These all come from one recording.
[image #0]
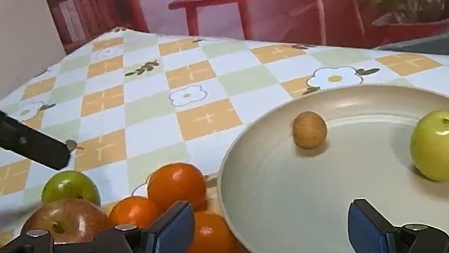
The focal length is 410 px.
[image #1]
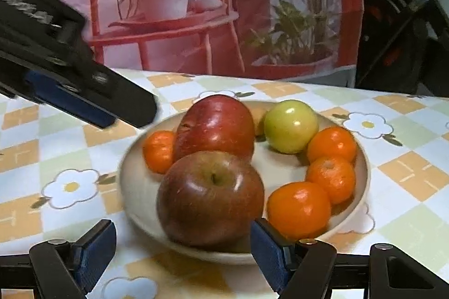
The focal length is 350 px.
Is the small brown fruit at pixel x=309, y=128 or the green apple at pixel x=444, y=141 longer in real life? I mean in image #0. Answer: green apple
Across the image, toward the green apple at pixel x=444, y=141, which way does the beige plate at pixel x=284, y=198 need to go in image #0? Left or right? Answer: right
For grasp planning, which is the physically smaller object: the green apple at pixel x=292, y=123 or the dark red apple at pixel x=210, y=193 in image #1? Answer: green apple
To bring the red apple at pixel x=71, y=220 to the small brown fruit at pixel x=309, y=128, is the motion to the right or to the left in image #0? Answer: right
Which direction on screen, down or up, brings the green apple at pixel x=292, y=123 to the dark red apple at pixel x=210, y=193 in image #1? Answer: down
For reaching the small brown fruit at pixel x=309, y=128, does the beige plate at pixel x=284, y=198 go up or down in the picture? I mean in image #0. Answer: up
